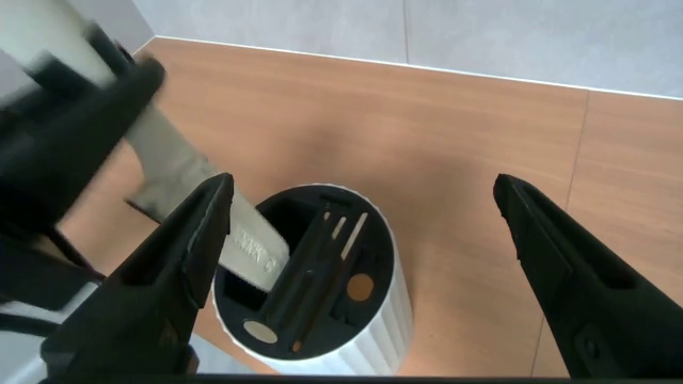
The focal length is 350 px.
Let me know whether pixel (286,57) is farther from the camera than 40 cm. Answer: yes
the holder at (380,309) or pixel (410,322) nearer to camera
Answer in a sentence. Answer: The closer one is the holder at (380,309).
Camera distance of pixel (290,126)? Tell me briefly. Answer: Close to 71.5 cm.
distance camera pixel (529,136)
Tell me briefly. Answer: Looks like 55.6 cm.
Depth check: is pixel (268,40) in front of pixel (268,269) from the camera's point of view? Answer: no
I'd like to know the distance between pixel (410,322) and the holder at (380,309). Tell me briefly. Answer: Somewhere around 15.4 cm.
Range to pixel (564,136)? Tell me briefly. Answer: Estimated at 54.1 cm.
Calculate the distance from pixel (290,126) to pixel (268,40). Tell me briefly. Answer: Somewhere around 25.7 cm.
